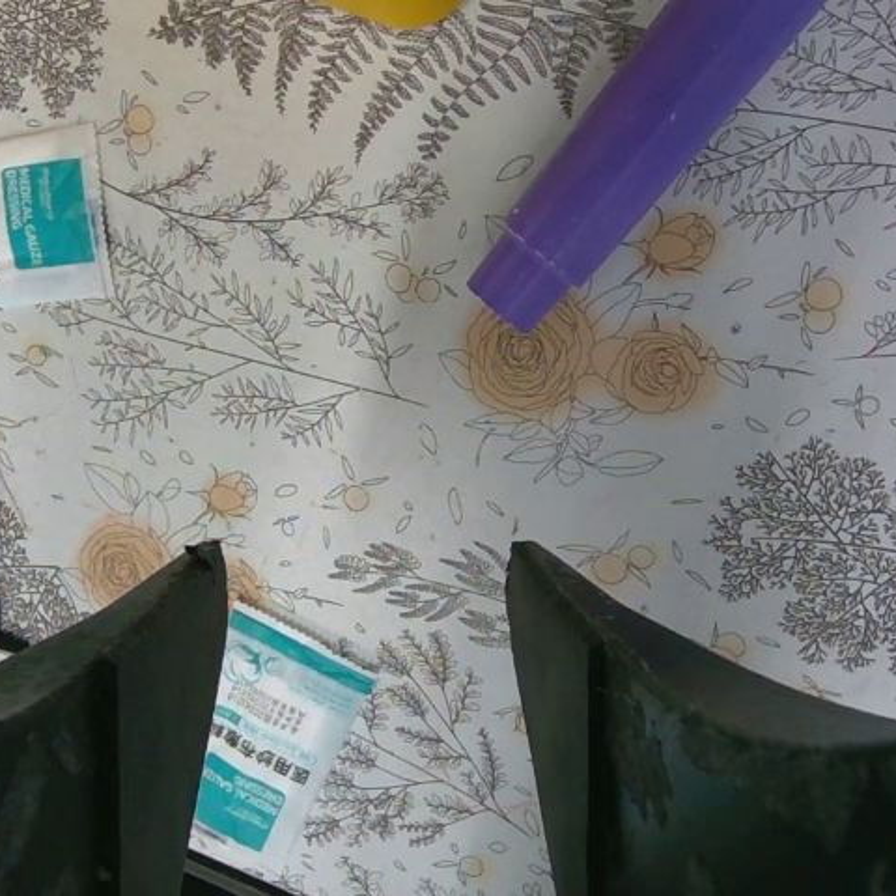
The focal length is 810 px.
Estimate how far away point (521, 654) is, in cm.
13.7
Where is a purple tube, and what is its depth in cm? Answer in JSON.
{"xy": [700, 60], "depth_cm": 21.0}
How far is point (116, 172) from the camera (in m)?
0.281
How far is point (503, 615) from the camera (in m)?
0.283
